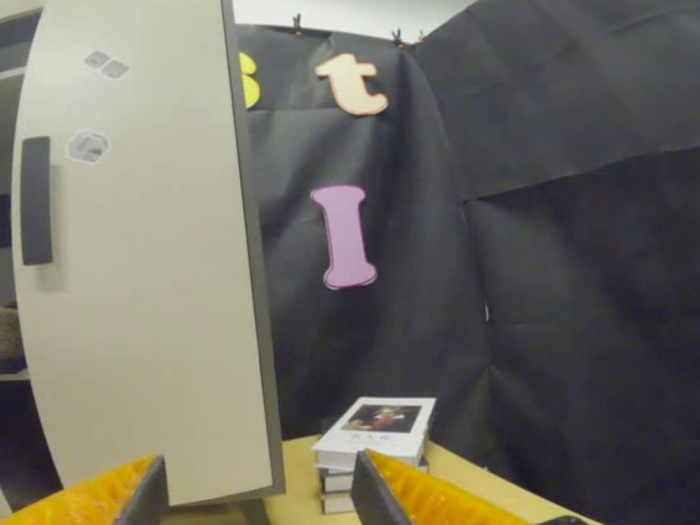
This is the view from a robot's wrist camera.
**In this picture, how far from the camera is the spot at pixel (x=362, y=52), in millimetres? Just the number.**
1182

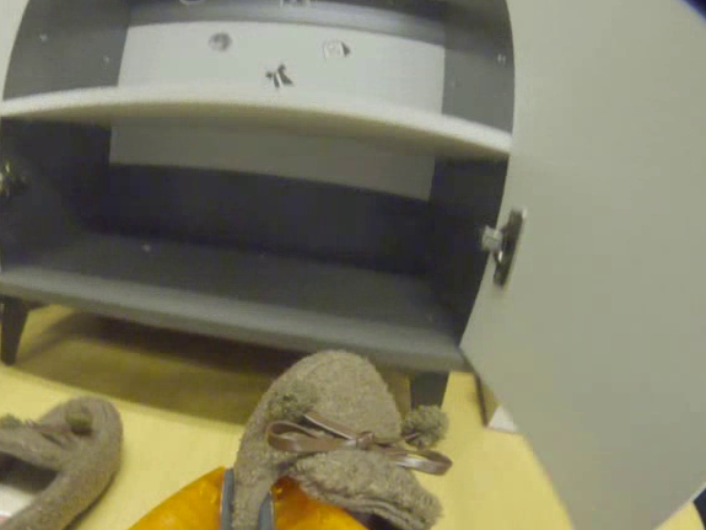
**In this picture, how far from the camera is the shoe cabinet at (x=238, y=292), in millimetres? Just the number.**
333

